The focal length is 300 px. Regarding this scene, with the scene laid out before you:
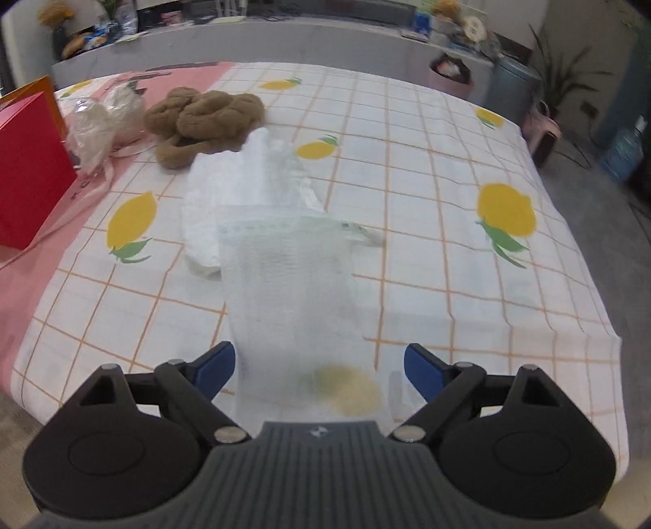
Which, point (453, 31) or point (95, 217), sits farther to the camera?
point (453, 31)

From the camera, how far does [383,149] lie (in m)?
0.292

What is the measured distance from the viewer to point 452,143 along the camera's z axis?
315 millimetres

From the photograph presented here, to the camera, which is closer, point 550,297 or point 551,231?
point 550,297

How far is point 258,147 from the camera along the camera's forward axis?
209mm

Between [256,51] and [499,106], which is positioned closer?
[499,106]

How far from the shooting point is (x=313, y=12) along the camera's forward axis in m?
1.251

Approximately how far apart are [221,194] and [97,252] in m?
0.116

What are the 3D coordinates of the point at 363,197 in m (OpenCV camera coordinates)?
(0.036, -0.064, 0.247)

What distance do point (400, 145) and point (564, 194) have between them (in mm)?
1311

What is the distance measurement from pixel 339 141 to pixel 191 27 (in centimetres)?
166.3

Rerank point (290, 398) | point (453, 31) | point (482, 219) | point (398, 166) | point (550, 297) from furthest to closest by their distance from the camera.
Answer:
1. point (453, 31)
2. point (398, 166)
3. point (482, 219)
4. point (550, 297)
5. point (290, 398)

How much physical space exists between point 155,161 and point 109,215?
0.078m

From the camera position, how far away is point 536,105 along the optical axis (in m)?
1.106

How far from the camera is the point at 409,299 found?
196 millimetres

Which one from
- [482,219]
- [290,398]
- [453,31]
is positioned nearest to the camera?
[290,398]

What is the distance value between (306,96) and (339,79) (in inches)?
3.42

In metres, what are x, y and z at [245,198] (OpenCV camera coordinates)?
(-0.051, -0.052, 0.199)

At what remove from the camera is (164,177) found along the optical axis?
0.250 metres

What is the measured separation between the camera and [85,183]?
242mm

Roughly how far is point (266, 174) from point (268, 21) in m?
1.568

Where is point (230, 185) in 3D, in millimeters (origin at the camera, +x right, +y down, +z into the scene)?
(-65, -65, 208)

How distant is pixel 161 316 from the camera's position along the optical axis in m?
0.176
